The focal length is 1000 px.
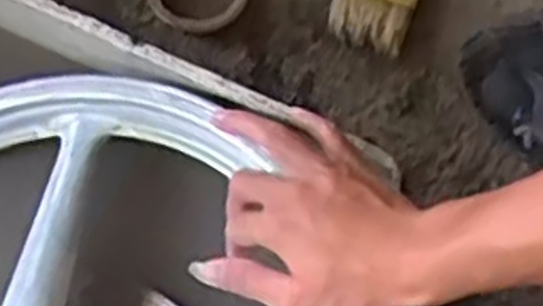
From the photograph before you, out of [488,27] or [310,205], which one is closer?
[310,205]

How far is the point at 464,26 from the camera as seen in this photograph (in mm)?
755

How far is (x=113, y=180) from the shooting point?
2.163ft

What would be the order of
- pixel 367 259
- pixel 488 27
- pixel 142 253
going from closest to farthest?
pixel 367 259 → pixel 142 253 → pixel 488 27

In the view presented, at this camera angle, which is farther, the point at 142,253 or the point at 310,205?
the point at 142,253

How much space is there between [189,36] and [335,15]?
0.111 metres

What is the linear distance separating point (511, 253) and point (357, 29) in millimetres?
321

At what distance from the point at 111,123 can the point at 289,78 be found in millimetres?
152

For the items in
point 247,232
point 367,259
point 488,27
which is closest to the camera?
point 367,259

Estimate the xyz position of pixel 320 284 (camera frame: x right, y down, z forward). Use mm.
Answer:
(25, 68, 520)

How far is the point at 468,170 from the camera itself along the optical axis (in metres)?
0.729

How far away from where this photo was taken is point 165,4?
0.745 meters

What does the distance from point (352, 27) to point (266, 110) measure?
0.149m

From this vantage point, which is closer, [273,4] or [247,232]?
[247,232]

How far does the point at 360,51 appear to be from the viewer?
2.406 feet

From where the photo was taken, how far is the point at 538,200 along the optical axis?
0.435 meters

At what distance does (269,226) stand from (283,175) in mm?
39

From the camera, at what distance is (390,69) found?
28.87 inches

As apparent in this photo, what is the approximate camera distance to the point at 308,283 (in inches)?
20.58

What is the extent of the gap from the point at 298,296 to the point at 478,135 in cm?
25.8

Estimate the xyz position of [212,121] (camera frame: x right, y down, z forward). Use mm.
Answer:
(-36, -19, 609)

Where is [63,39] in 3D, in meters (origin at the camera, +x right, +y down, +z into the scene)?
(-0.139, -0.076, 0.662)

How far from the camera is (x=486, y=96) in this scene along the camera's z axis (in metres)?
0.725
